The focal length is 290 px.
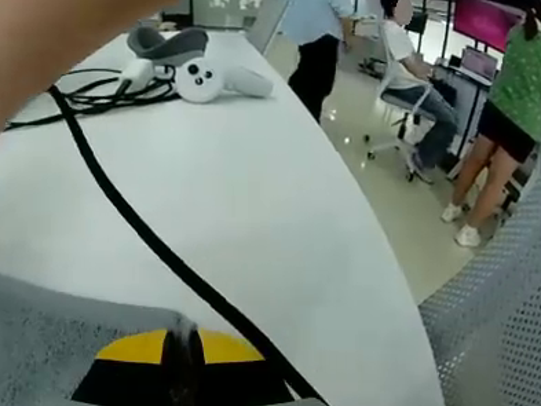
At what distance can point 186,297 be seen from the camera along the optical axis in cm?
13.7

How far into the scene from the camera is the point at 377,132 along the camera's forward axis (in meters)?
2.773

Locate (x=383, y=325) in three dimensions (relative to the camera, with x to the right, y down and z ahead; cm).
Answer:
(6.7, 6.6, 14.5)

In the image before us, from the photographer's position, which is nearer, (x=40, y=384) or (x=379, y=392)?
(x=40, y=384)

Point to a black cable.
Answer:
(163, 258)

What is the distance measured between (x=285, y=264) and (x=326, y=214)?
6.2 cm

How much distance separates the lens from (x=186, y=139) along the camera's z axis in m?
0.274

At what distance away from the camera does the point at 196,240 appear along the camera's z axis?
170 mm

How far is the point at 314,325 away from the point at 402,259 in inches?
61.52

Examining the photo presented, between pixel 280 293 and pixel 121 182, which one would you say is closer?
pixel 280 293

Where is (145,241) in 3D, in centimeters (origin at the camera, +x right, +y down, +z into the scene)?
(-7.0, 2.2, 15.4)

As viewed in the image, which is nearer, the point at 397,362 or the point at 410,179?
the point at 397,362

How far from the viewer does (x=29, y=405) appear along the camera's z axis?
2.65 inches

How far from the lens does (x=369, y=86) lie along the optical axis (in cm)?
429.7

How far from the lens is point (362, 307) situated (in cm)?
15.3

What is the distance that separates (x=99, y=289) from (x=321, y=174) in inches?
7.88

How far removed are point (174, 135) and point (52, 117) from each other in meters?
0.169

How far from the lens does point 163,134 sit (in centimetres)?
27.8
